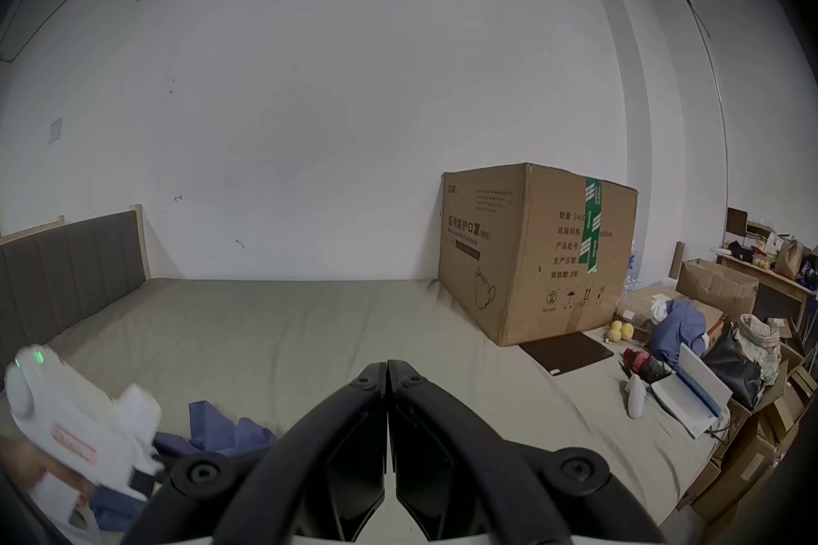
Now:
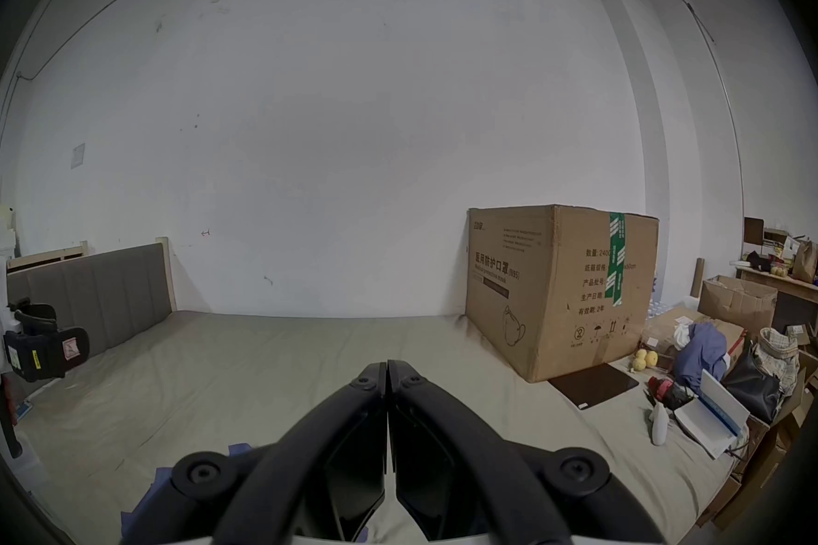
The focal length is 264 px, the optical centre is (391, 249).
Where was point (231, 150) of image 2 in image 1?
[204, 113]
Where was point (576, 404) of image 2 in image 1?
[548, 369]
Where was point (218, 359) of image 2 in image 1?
[187, 322]
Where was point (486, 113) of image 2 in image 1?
[465, 78]
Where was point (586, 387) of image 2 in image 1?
[558, 354]
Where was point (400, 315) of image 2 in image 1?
[372, 278]
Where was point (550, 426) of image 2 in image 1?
[520, 391]
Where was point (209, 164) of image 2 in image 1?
[182, 128]
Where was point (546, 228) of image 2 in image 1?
[517, 187]
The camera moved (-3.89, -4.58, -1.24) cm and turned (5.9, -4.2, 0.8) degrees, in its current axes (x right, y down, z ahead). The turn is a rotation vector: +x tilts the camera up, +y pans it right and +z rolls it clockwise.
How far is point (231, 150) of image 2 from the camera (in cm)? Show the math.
Match in image 1: (204, 113)
Lens distortion: too large to triangulate
Estimated depth: about 102.8 cm
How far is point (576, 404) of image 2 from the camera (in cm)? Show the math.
Match in image 1: (548, 369)
Lens distortion: too large to triangulate
Estimated depth: about 48.5 cm
